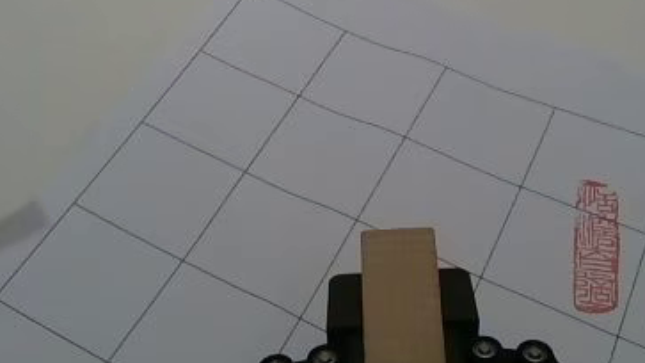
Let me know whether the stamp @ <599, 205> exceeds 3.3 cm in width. no
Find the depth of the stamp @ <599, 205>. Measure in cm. Its depth is about 21.0 cm.
